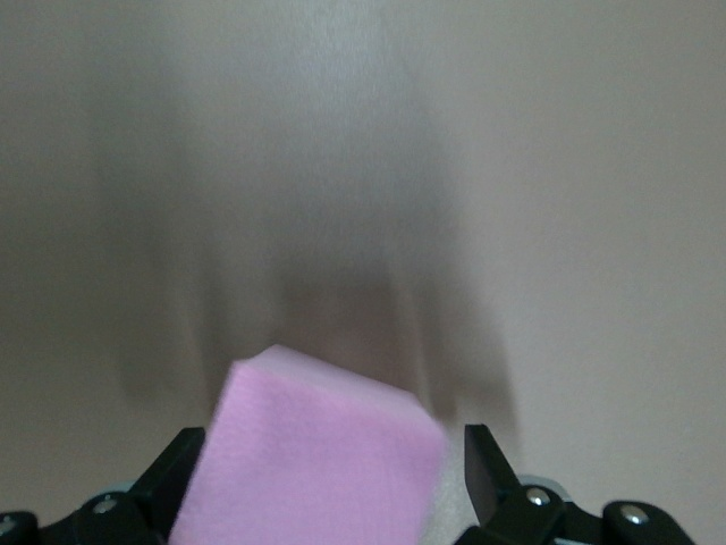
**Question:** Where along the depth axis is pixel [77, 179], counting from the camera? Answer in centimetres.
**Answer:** About 18.7 centimeters.

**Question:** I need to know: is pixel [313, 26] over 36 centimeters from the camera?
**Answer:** Nope.

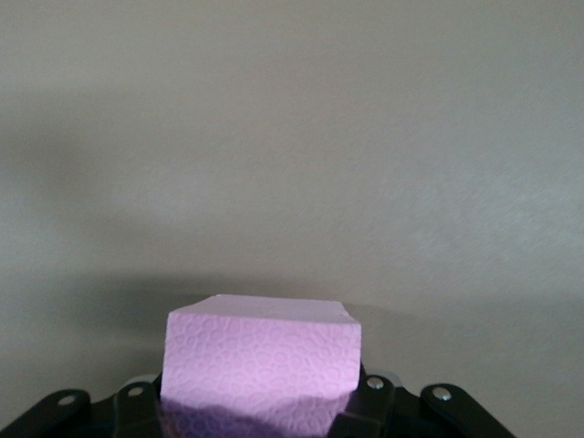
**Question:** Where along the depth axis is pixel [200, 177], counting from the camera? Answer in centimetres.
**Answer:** About 22.4 centimeters.

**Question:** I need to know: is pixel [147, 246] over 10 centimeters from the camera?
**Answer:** Yep.

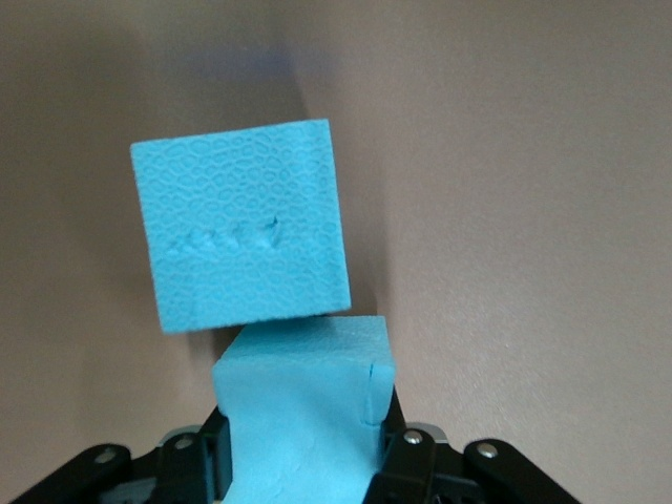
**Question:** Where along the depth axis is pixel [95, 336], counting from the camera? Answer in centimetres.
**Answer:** About 19.4 centimeters.

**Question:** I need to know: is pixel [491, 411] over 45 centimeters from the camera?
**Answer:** Nope.

